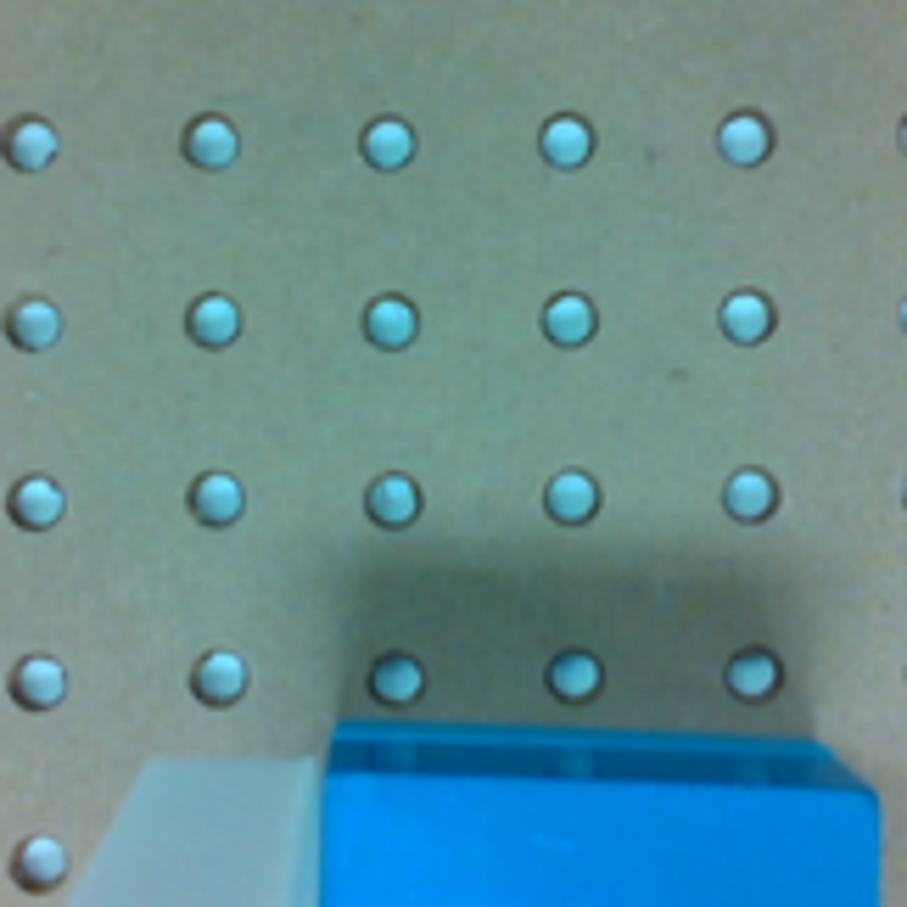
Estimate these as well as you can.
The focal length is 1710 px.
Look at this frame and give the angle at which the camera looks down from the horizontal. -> 86°.
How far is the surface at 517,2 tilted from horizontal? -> 0°.
